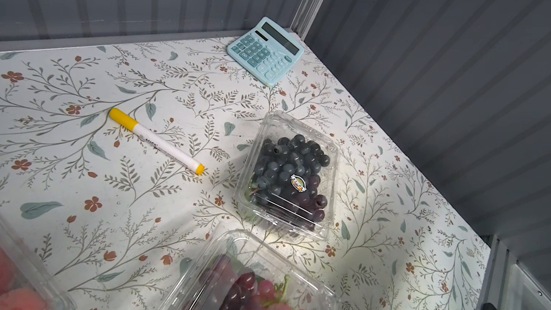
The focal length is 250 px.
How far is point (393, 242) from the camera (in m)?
0.444
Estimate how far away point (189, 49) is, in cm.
47.1
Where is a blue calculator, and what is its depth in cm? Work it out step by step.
Location: (267, 51)
Opposite edges: (247, 33), (288, 70)
Size in pixels = √((288 − 247)² + (70 − 33)²) = 55 px
Actual size ≈ 11.7 cm
Depth = focal length × actual size / size in pixels = 250 × 11.7 / 55 = 53.2 cm
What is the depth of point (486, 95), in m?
0.514
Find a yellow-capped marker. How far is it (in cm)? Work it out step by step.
Location: (116, 114)
Opposite edges: (109, 110), (203, 171)
Size in pixels = √((203 − 109)² + (171 − 110)²) = 112 px
Actual size ≈ 14.4 cm
Depth = focal length × actual size / size in pixels = 250 × 14.4 / 112 = 32.1 cm
